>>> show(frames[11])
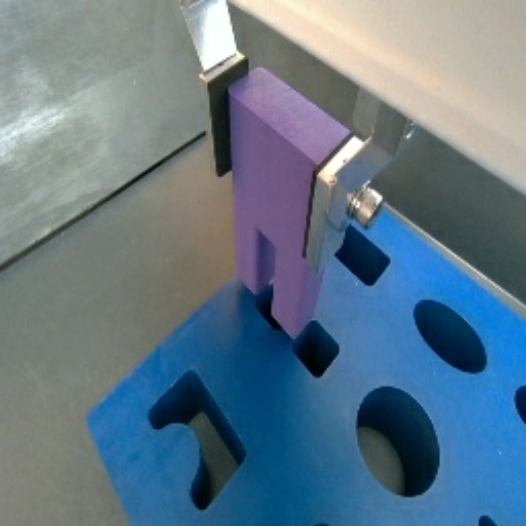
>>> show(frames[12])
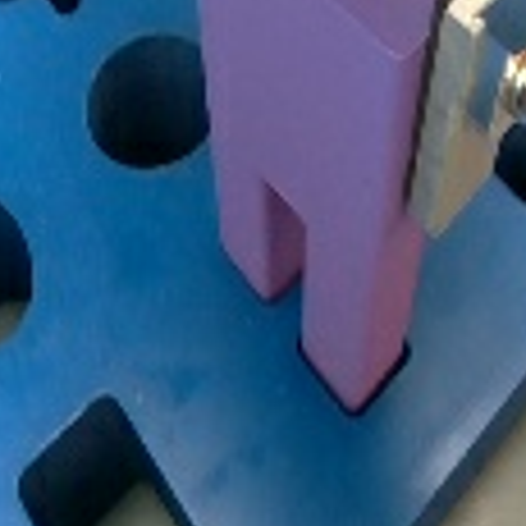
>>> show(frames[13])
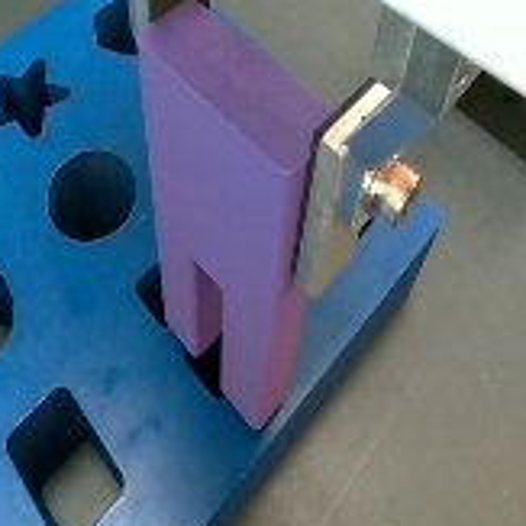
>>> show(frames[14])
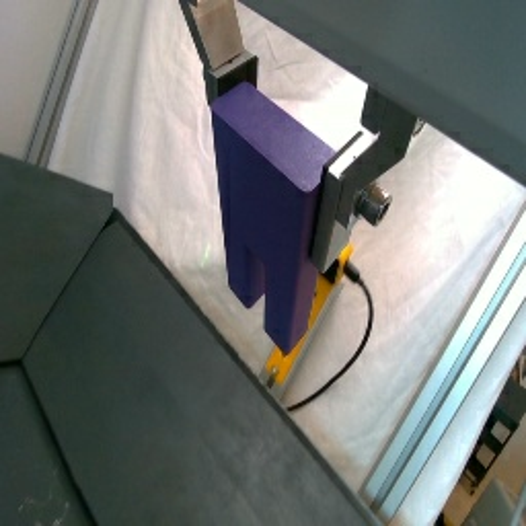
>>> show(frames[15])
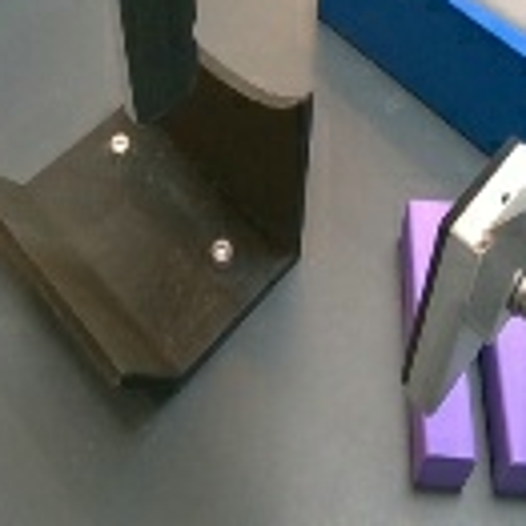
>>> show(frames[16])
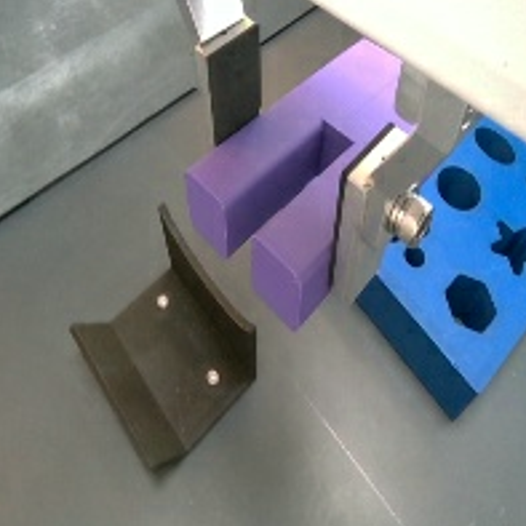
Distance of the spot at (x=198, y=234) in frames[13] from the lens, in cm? 15.7 cm
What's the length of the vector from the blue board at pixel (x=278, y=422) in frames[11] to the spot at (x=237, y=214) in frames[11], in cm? 8.7 cm
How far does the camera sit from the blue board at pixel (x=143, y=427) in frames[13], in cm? 19.2 cm
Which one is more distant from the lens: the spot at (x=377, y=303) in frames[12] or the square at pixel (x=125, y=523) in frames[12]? The square at pixel (x=125, y=523) in frames[12]
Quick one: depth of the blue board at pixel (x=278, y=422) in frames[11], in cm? 17.3 cm
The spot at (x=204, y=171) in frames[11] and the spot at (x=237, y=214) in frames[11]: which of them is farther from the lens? The spot at (x=204, y=171) in frames[11]
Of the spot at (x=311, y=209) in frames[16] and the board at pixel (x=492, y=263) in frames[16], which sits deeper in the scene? The board at pixel (x=492, y=263) in frames[16]
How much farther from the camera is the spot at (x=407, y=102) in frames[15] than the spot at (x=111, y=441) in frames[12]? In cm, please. 15.7 cm
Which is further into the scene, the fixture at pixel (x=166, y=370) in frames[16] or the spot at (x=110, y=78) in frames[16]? The spot at (x=110, y=78) in frames[16]
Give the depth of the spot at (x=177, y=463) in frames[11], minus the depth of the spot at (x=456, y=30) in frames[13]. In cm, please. 9.0 cm
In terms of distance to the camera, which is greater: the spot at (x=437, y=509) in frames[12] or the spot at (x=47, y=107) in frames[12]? The spot at (x=47, y=107) in frames[12]
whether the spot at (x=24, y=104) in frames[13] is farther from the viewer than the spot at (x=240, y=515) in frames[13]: Yes
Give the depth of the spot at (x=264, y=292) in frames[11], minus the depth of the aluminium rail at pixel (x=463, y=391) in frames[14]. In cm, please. -13.8 cm
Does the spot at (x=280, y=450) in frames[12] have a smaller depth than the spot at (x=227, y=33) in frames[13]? No
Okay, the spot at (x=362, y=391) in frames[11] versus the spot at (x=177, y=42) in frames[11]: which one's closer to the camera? The spot at (x=362, y=391) in frames[11]
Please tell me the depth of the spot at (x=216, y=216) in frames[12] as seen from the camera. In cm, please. 20.6 cm
